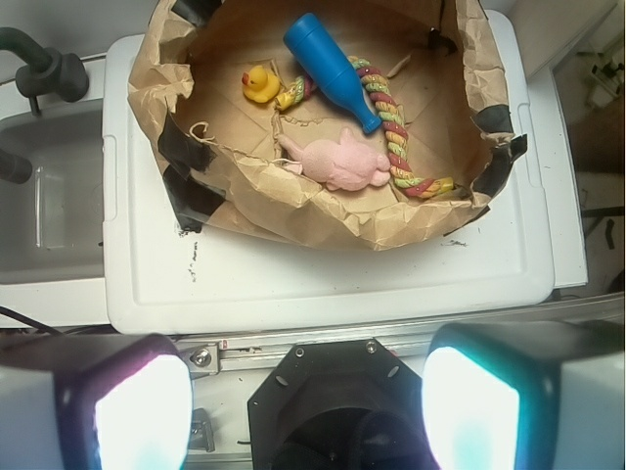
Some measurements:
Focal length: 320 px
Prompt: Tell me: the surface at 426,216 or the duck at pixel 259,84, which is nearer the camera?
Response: The surface at 426,216, by the look of it.

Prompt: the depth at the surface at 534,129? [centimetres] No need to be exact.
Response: Roughly 29 cm.

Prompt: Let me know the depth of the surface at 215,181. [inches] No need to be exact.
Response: 8 in, roughly.

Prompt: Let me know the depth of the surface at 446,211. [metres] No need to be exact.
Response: The camera is 0.18 m from the surface at 446,211.

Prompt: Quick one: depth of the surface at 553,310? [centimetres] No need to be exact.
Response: Estimated at 29 cm.

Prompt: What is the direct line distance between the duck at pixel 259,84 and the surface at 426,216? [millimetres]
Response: The distance is about 203 mm.

